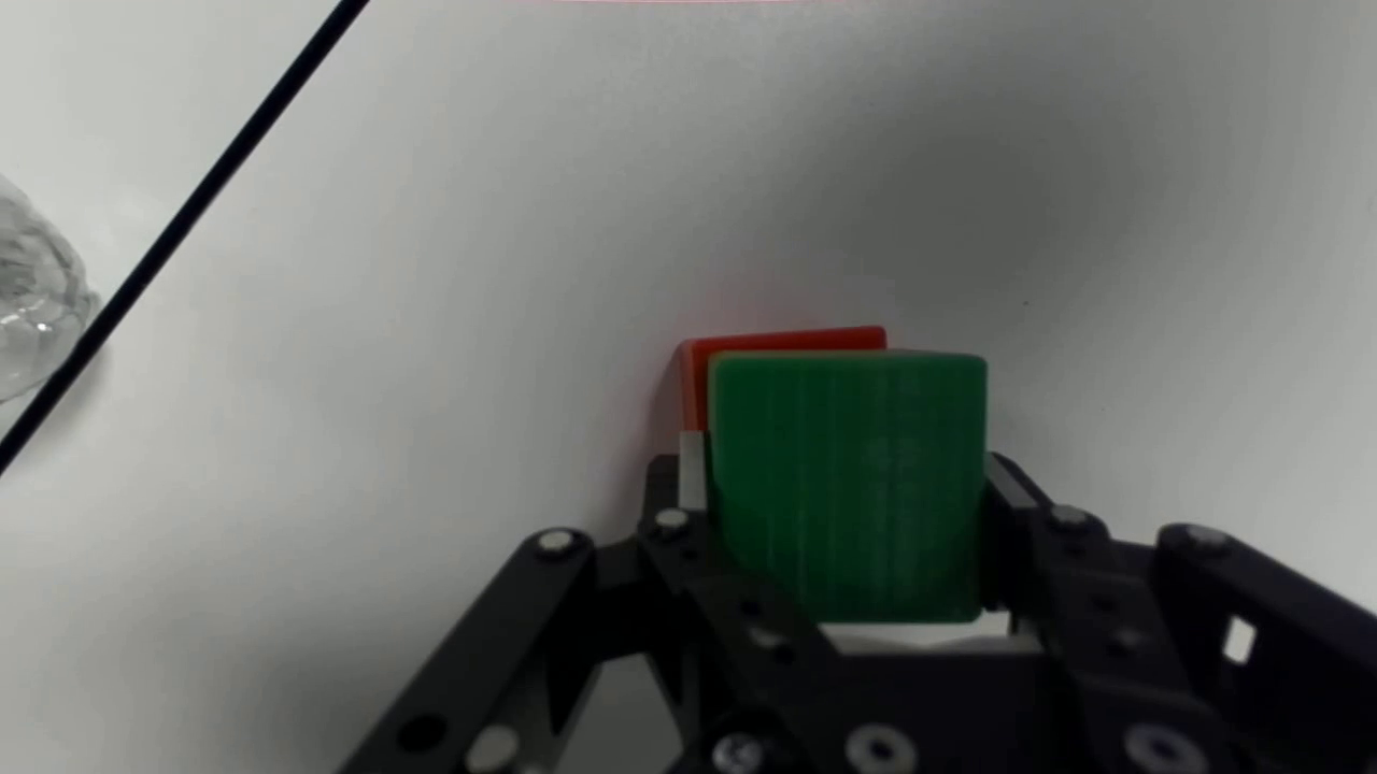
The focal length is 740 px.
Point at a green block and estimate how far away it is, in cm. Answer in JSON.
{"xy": [843, 428], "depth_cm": 13.7}
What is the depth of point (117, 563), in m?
0.225
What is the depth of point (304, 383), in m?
0.224
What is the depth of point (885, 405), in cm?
13.6
